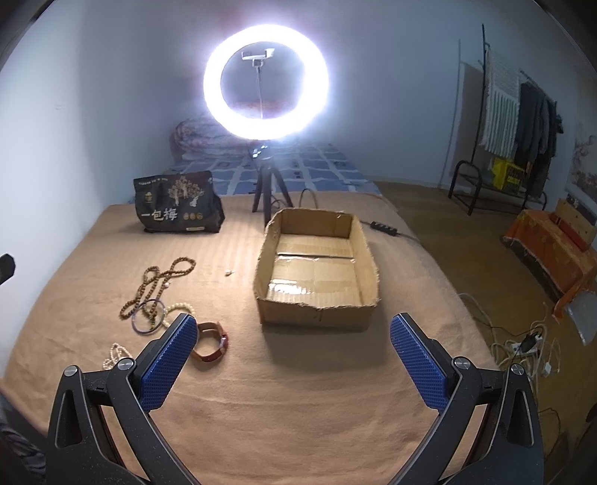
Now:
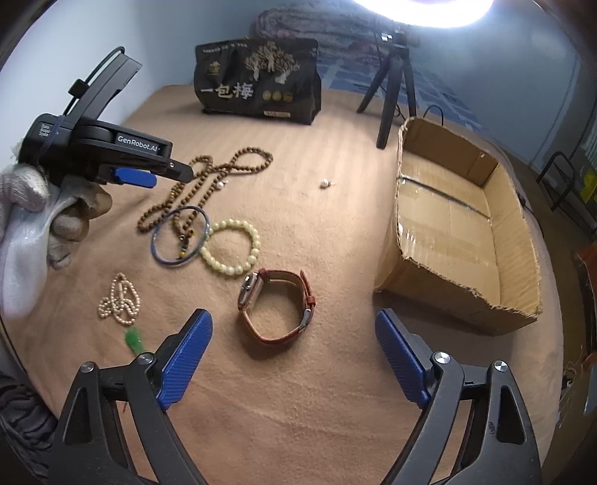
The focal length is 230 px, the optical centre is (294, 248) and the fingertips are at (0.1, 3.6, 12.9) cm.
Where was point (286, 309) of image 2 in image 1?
[214, 343]
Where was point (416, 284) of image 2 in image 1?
[273, 312]
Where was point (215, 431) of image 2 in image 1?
[187, 417]
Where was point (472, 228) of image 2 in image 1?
[334, 270]
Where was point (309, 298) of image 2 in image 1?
[222, 333]
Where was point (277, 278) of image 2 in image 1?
[206, 328]
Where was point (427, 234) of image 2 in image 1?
[294, 285]
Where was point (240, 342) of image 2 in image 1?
[192, 363]
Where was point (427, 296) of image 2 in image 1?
[284, 316]
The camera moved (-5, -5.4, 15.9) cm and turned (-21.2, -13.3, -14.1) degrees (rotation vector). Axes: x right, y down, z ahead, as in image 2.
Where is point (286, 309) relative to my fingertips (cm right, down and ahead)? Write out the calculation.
Match in image 1: (214, 343)
Lens distortion: too large to triangulate
Depth by eye ≈ 18.0 cm
Right of the camera ≈ -0.6 cm
Down from the camera ≈ 5.0 cm
Offset = (right, down, depth) - fingertips = (-0.6, 5.0, 18.0) - (0.1, 3.6, 12.9) = (-0.7, 1.4, 5.1) cm
If I closed now, would that point be between the fingertips? no
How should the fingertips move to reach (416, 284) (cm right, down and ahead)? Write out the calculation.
Match in image 1: (273, 312)
Lens distortion: too large to triangulate
Depth by eye ≈ 14.2 cm
Right of the camera ≈ 8.5 cm
Down from the camera ≈ 2.5 cm
Offset = (right, down, depth) - fingertips = (8.5, 2.5, 14.2) - (0.1, 3.6, 12.9) = (8.4, -1.1, 1.3) cm
If I closed now, would that point be between the fingertips? no
